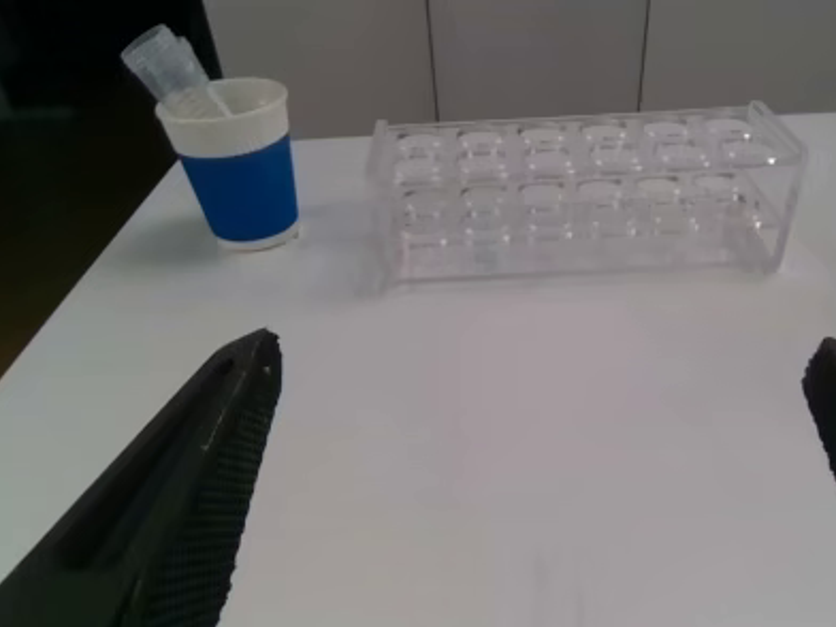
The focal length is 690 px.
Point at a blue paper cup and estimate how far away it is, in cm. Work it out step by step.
Location: (231, 148)
Edge pixels: (213, 84), (283, 242)
Size in the image = √((283 − 213)² + (242 − 84)²) = 173 px
Real size ≈ 10.6 cm
Depth = focal length × real size / size in the image = 690 × 10.6 / 173 = 42.3 cm
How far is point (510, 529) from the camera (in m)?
0.276
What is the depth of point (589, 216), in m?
0.397
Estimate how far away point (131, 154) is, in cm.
256.9
